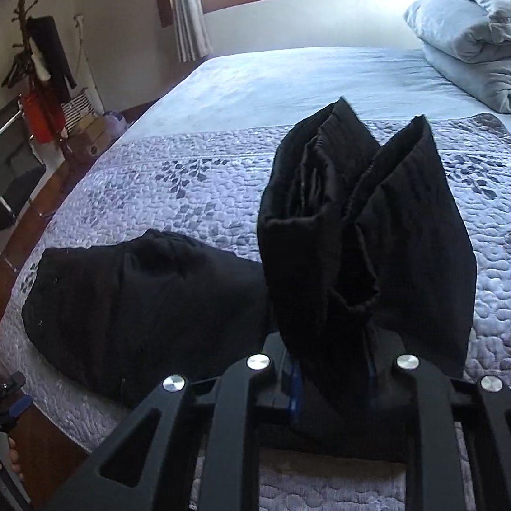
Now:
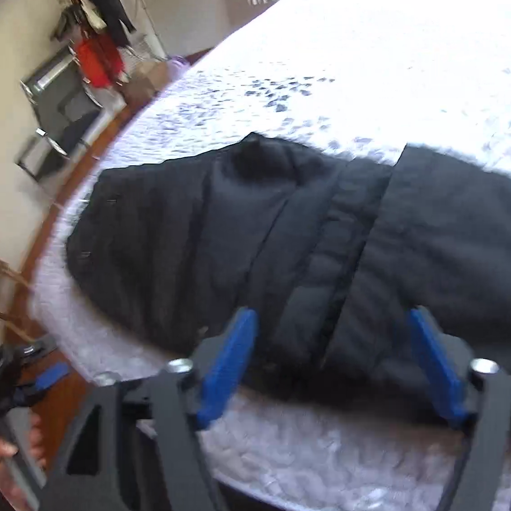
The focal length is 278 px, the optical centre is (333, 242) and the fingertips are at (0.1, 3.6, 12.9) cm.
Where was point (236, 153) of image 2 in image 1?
[138, 248]
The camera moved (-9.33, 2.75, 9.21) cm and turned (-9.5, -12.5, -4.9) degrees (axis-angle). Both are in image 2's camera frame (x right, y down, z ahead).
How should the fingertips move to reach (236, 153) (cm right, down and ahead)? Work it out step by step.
Same point in image 1: (138, 248)
Lens distortion: too large to triangulate
Depth: about 28.7 cm
Right of the camera: about -10.9 cm
Down from the camera: about -10.1 cm
Offset = (right, down, depth) - fingertips = (-10.9, -10.1, 28.7) - (0.1, 3.6, 12.9) = (-11.0, -13.7, 15.8) cm
Between the fingers? no
